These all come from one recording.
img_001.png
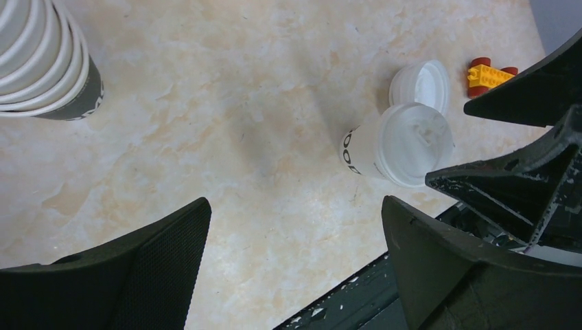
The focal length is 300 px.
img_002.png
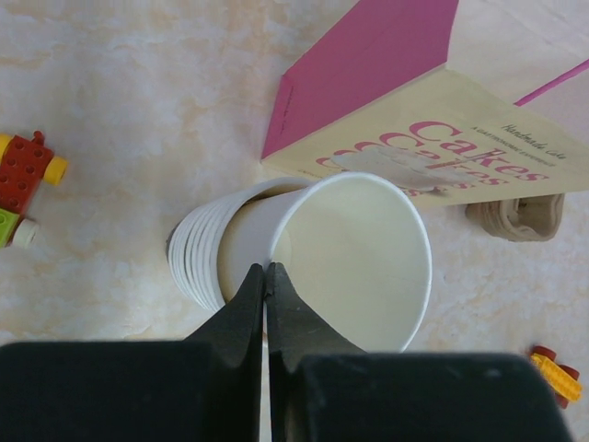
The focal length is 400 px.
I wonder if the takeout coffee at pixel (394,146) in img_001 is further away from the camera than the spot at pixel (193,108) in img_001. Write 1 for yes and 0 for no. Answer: 0
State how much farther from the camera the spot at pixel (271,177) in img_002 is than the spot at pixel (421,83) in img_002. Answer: About 23.5 centimeters.
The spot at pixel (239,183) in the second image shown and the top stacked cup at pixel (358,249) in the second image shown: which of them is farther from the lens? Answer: The spot at pixel (239,183) in the second image shown.
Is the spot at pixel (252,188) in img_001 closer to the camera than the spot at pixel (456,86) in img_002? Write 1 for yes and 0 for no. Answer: 0
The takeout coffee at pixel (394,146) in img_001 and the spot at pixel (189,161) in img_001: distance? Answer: About 22.2 centimeters.
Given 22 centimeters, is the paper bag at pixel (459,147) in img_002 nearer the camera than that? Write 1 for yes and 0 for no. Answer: 0
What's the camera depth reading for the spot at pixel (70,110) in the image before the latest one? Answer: About 24.2 centimeters.
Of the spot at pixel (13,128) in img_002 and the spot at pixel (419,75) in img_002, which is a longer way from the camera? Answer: The spot at pixel (13,128) in img_002.
